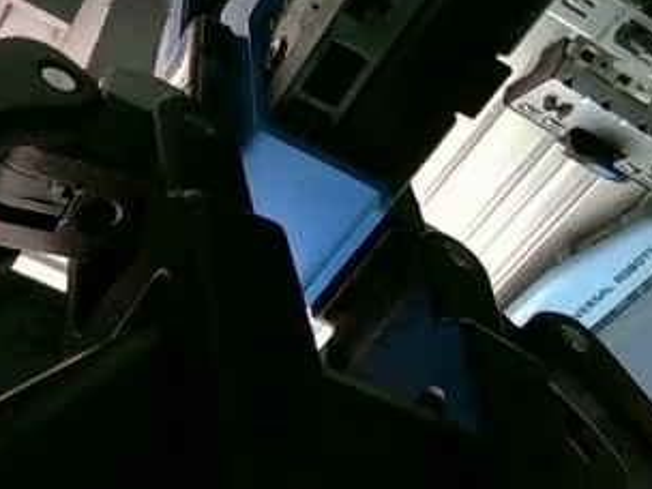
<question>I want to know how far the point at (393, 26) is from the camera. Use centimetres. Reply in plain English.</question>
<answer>From where the picture was taken, the point at (393, 26) is about 12.7 cm away.</answer>
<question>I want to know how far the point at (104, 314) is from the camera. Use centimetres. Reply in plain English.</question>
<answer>From where the picture was taken, the point at (104, 314) is about 10.3 cm away.</answer>
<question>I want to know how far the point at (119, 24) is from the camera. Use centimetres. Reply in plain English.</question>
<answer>From where the picture was taken, the point at (119, 24) is about 39.7 cm away.</answer>
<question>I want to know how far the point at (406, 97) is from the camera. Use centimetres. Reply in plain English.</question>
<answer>From where the picture was taken, the point at (406, 97) is about 13.2 cm away.</answer>
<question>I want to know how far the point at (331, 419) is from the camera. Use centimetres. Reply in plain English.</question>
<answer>From where the picture was taken, the point at (331, 419) is about 8.4 cm away.</answer>
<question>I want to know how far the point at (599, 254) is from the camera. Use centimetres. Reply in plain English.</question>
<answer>From where the picture was taken, the point at (599, 254) is about 53.3 cm away.</answer>
